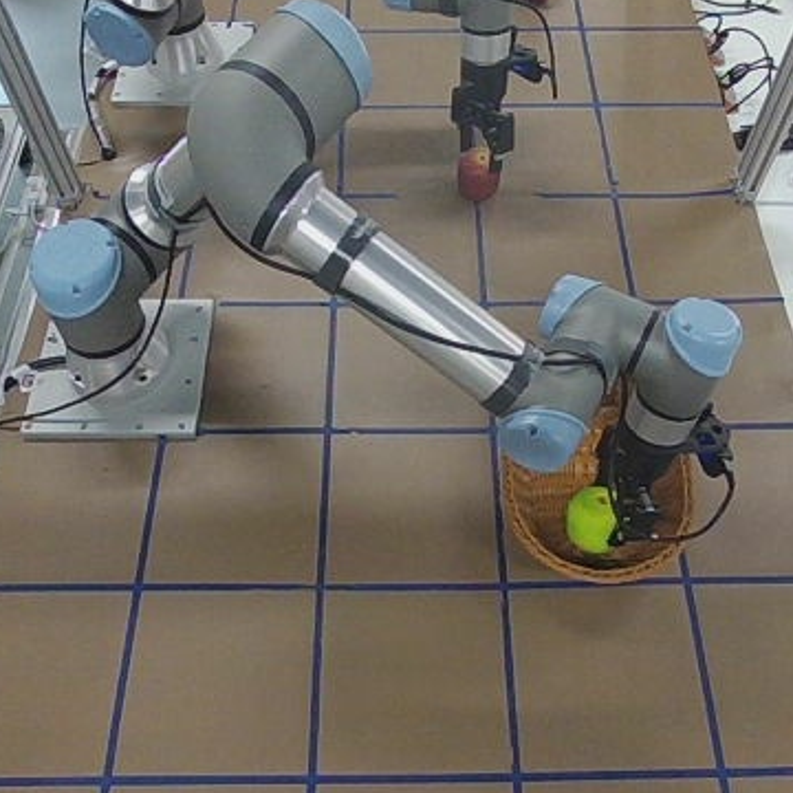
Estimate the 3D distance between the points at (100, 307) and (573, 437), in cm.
64.1
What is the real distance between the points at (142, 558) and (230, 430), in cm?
22.4
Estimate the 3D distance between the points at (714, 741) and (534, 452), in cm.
45.6
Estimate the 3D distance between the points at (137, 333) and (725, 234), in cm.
96.7
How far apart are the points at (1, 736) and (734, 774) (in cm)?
86.9
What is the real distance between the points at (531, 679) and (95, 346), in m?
0.721
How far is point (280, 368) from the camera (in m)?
1.239
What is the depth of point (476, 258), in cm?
134.4
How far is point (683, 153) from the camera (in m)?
1.475
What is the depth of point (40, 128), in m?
1.264
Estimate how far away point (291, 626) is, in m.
1.039
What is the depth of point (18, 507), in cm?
112.2
